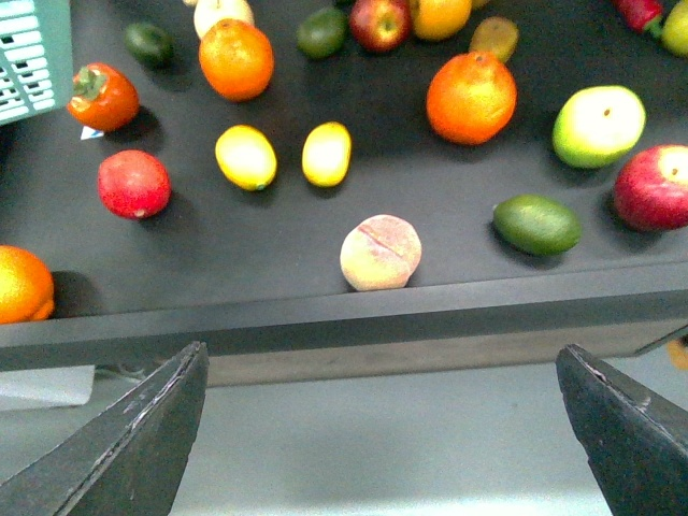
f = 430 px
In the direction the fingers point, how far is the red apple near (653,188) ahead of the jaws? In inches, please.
11.3 in

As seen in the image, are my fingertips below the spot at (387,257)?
yes

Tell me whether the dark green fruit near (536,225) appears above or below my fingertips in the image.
above

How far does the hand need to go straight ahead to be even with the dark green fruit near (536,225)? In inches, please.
11.2 in

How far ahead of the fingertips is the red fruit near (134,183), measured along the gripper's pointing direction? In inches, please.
14.2 in

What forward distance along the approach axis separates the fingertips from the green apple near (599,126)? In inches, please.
14.0 in

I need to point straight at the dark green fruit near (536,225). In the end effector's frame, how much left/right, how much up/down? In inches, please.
right 6.7 in, down 3.8 in

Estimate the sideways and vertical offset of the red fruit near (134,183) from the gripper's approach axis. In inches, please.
left 9.2 in, down 3.3 in

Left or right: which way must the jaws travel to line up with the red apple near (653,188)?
right

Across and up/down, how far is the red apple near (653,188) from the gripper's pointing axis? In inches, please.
right 10.6 in, down 2.5 in

